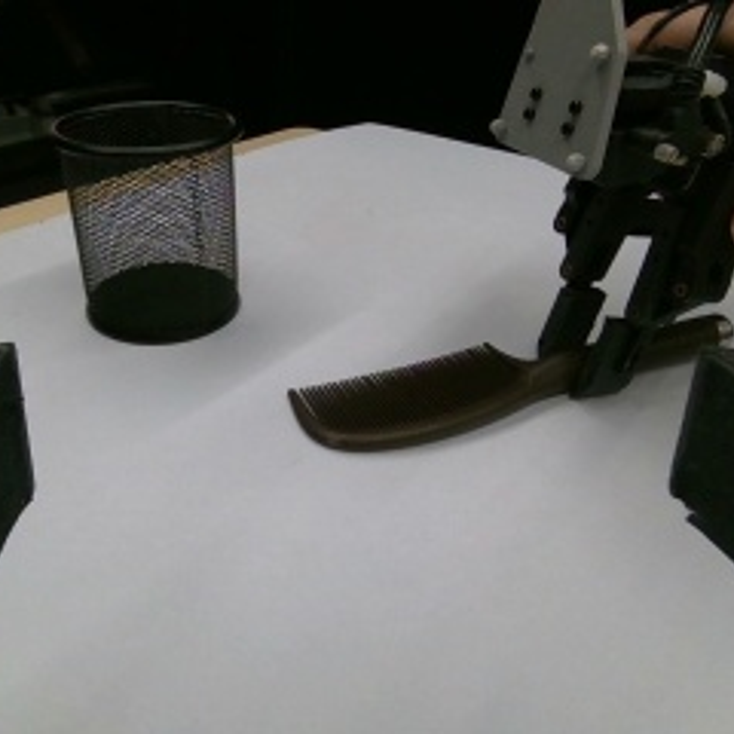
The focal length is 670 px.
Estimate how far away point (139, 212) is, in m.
0.298
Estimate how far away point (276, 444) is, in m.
0.275
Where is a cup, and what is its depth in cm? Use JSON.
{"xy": [145, 151], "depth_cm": 27.8}
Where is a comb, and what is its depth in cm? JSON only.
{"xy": [405, 405], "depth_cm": 29.0}
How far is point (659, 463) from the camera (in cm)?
27.0
